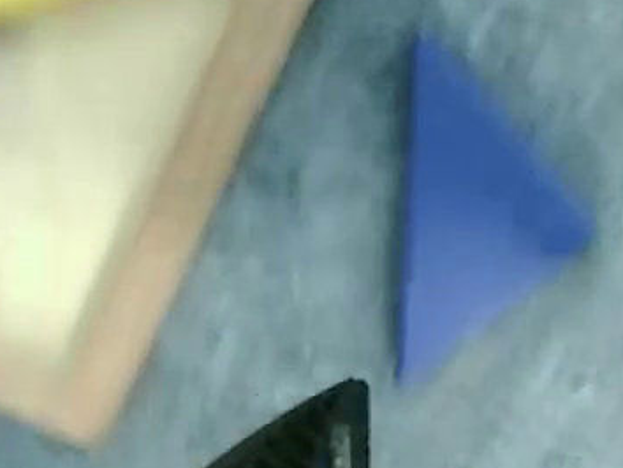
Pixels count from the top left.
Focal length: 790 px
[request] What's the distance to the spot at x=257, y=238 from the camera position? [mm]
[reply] I'd say 150 millimetres.
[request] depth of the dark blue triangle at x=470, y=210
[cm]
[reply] I'd estimate 13.3 centimetres.
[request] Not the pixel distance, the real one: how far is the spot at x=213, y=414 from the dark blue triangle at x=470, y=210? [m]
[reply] About 0.067 metres.
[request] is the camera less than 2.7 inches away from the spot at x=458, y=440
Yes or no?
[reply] no
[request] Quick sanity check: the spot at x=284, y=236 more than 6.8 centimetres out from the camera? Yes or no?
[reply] yes
